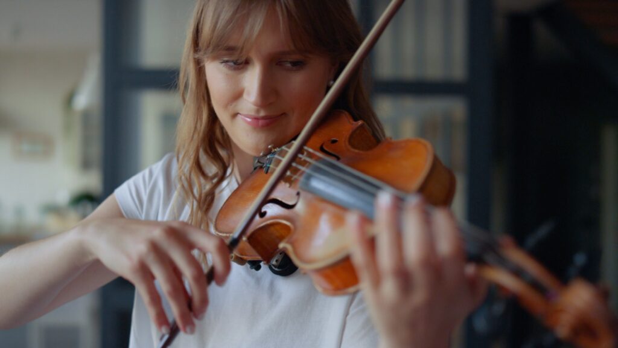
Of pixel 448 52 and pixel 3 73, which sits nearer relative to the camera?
pixel 448 52

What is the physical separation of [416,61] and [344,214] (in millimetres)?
2146

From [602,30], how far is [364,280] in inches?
135

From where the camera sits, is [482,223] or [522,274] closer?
[522,274]

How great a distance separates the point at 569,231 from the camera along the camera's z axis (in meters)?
4.79

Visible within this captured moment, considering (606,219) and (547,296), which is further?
(606,219)

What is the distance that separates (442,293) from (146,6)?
7.30 ft

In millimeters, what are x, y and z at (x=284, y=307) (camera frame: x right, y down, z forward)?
(-36, 198, 933)

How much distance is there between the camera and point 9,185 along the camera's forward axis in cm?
693

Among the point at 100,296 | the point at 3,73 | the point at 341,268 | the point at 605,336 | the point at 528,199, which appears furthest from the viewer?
the point at 3,73

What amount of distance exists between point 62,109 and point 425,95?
223 inches

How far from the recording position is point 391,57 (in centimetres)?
268

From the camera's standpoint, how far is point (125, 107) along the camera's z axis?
241 centimetres

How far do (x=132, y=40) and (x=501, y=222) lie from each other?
131 inches

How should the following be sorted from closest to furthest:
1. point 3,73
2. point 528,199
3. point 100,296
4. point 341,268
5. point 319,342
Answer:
point 341,268, point 319,342, point 100,296, point 528,199, point 3,73

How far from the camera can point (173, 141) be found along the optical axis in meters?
2.42

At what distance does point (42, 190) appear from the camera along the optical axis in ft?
23.1

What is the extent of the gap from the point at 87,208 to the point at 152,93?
9.06ft

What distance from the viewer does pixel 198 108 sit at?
3.37 ft

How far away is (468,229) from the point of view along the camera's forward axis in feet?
1.77

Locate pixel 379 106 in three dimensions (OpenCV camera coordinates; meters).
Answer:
(0.26, -0.25, 2.29)

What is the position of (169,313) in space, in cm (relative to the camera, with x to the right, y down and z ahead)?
(-22, 22, 99)

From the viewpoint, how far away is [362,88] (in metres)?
1.05
